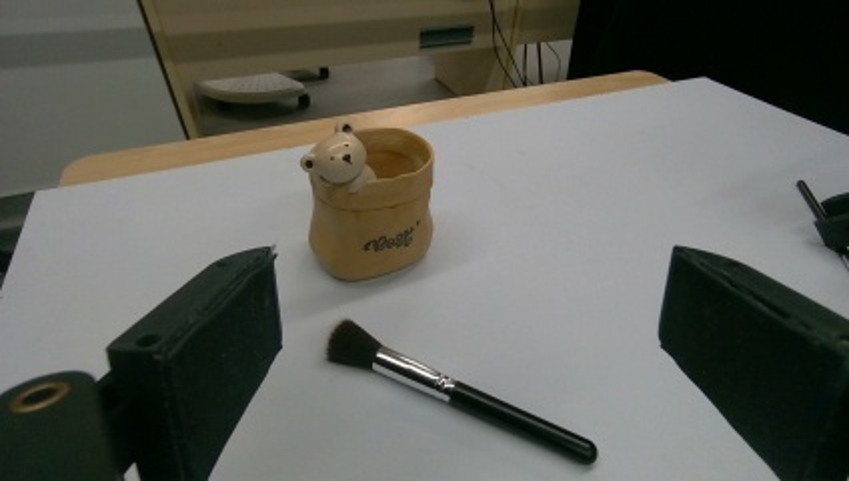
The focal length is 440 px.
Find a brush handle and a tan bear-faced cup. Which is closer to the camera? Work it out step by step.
Brush handle: pixel (473, 401), depth ≈ 21.7 cm
Tan bear-faced cup: pixel (373, 223), depth ≈ 25.9 cm
Compare the depths: 21.7 < 25.9
Closer to the camera: brush handle
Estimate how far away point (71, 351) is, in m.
0.239
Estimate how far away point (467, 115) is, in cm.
54.2
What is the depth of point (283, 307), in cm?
27.1
